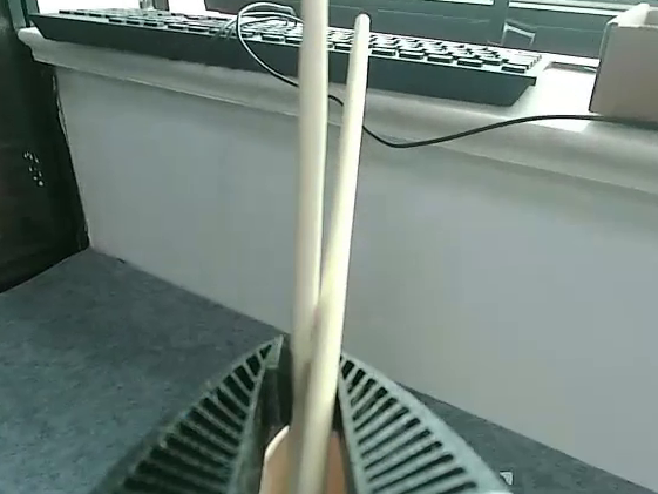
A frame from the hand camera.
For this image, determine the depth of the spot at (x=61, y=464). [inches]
approximately 17 in
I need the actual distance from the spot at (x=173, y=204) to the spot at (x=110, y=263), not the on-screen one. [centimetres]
approximately 18 cm
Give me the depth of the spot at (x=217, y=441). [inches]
approximately 4 in
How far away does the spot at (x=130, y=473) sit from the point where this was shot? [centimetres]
approximately 8 cm
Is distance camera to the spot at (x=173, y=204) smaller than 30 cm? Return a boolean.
false
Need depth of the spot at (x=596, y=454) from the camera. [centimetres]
approximately 42 cm
